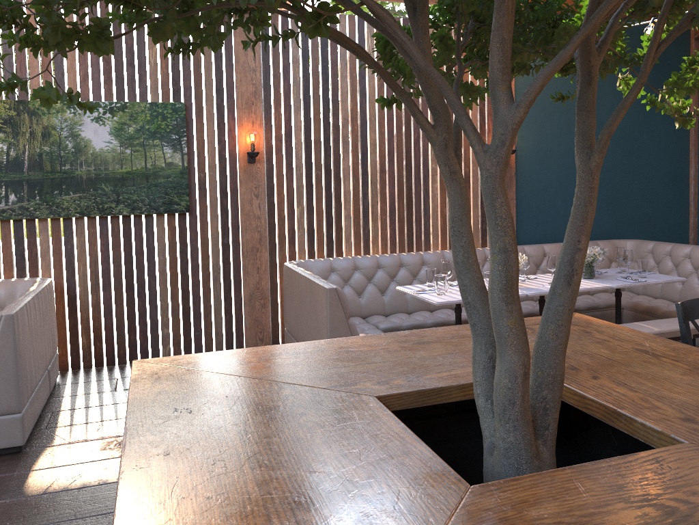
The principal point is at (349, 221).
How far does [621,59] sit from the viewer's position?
6.80 ft

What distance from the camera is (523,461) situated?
1357mm

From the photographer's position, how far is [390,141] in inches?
242

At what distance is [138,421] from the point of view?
1.48 meters

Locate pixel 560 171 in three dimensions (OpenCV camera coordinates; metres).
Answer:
(2.39, -0.57, 6.84)

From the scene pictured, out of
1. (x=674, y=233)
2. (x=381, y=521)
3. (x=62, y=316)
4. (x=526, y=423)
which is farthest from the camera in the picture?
(x=674, y=233)

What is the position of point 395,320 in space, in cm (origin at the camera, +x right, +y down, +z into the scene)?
(42, 91, 556)

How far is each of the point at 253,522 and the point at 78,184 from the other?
4.78m

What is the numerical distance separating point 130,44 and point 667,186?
20.4 ft

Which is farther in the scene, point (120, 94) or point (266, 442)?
point (120, 94)

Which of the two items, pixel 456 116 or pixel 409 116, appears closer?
pixel 456 116

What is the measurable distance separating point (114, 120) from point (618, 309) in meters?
4.80

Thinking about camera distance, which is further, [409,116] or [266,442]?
[409,116]

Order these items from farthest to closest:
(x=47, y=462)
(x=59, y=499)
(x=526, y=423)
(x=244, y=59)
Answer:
(x=244, y=59)
(x=47, y=462)
(x=59, y=499)
(x=526, y=423)

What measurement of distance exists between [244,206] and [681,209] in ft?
17.5

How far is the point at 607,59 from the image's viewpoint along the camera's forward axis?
2091 mm

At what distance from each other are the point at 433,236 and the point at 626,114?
286cm

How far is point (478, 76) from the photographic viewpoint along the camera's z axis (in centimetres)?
219

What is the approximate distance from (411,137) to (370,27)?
1166mm

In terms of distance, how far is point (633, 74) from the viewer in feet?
23.2

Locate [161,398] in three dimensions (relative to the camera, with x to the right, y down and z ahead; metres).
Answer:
(-0.51, 0.48, 1.64)

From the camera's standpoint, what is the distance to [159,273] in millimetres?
5504

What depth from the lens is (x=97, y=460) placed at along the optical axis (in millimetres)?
3527
